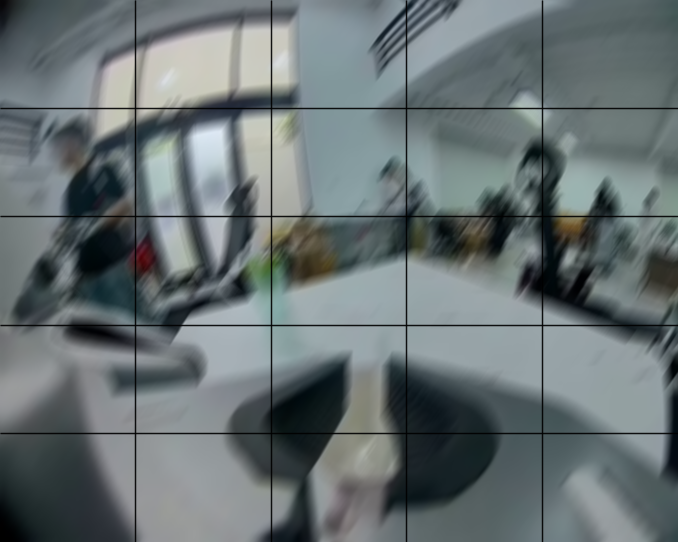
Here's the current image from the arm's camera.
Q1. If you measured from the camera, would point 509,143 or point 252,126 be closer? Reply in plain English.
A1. It looks like point 252,126 is nearer.

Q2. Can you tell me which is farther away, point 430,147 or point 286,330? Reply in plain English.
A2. The farther one is point 430,147.

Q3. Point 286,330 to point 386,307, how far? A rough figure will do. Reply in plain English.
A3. roughly 0.2 metres

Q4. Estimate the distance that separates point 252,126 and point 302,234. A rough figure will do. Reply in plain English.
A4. Looks like 1.8 metres.

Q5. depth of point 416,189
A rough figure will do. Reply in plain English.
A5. 2.6 metres or so.

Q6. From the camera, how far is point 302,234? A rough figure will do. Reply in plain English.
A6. It's roughly 2.4 metres from the lens.

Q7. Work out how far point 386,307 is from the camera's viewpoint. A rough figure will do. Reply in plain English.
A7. Roughly 0.4 metres.

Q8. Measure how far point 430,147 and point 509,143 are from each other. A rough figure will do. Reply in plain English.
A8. My estimate is 2.8 metres.

